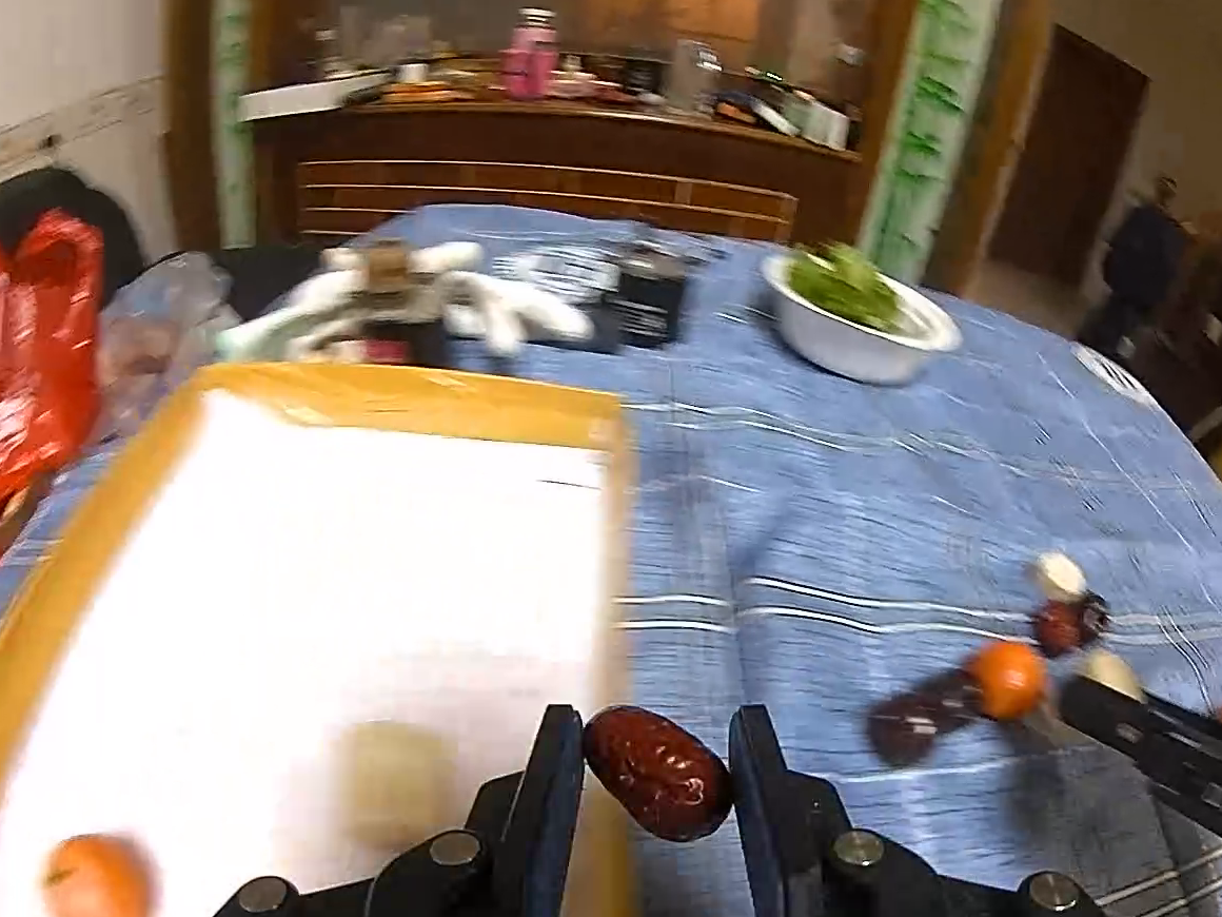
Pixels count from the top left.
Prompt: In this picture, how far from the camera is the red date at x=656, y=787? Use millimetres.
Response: About 109mm

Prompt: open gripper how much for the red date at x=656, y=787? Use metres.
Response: About 0.019m

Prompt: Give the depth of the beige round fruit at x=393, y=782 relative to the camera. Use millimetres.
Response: About 159mm

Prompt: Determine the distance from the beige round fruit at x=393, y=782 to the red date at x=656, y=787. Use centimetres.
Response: About 9.0cm

